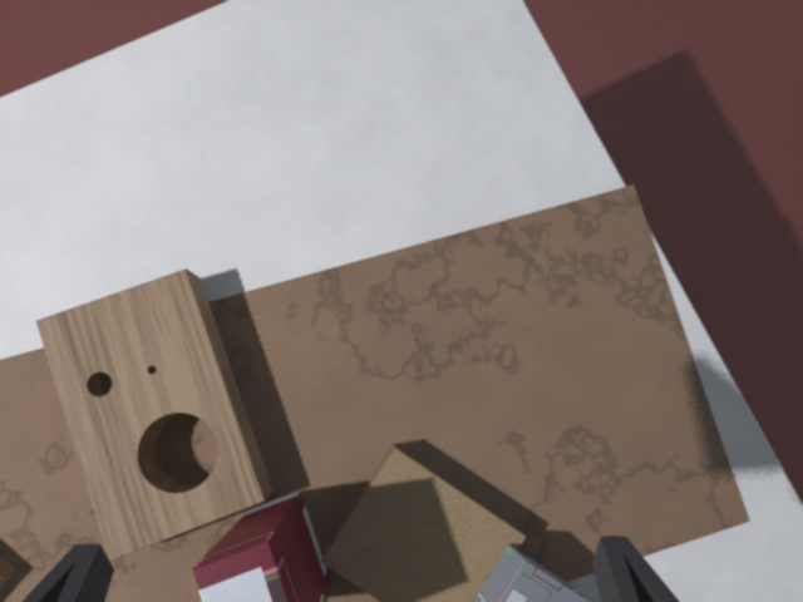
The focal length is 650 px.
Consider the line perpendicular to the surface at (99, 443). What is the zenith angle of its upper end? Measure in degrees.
0
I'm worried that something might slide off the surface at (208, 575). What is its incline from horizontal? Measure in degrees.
0
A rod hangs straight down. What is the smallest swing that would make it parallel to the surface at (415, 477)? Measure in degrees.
90
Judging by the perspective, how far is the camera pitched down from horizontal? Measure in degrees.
82
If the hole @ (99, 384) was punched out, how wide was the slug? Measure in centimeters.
1.5
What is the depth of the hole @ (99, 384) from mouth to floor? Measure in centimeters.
2.0
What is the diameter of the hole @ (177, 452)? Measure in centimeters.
4.8
